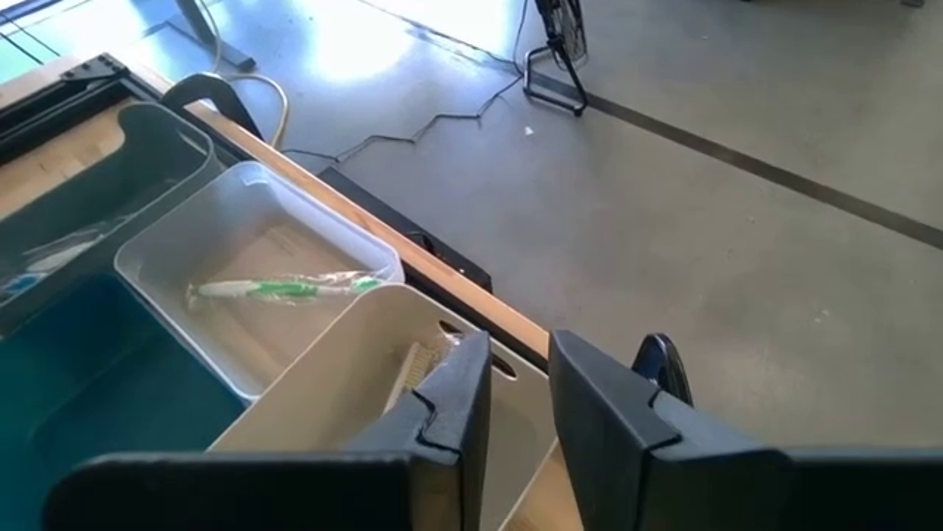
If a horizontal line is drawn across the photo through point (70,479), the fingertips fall above it.
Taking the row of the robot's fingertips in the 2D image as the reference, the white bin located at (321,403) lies below it.
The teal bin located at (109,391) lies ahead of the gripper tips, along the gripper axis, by 19.8 centimeters.
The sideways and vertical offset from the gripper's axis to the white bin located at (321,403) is 10.9 centimeters left and 12.7 centimeters down.
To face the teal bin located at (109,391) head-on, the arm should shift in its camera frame down.
